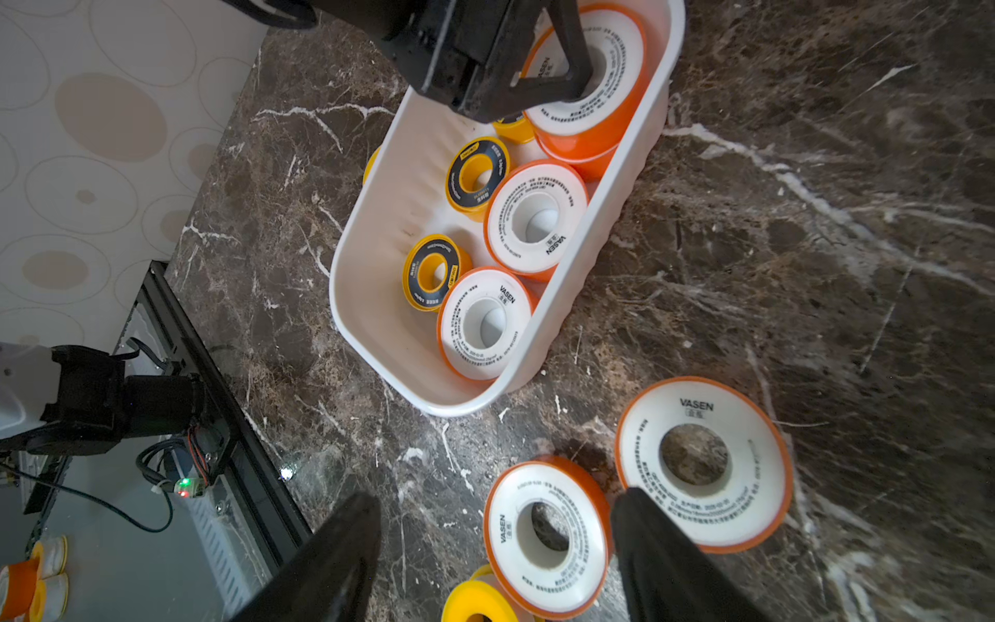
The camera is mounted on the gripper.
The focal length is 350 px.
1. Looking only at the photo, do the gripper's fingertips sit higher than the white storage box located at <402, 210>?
No.
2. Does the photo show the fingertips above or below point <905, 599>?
Above.
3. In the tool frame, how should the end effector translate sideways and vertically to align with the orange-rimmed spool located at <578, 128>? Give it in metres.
Right by 0.043 metres / up by 0.085 metres.
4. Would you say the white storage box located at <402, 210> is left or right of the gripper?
Left.
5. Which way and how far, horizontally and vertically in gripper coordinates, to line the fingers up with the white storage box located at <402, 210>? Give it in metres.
Left by 0.075 metres / up by 0.031 metres.
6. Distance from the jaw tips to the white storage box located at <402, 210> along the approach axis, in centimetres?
21.0 centimetres.
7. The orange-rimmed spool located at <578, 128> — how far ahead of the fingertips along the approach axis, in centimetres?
14.9 centimetres.
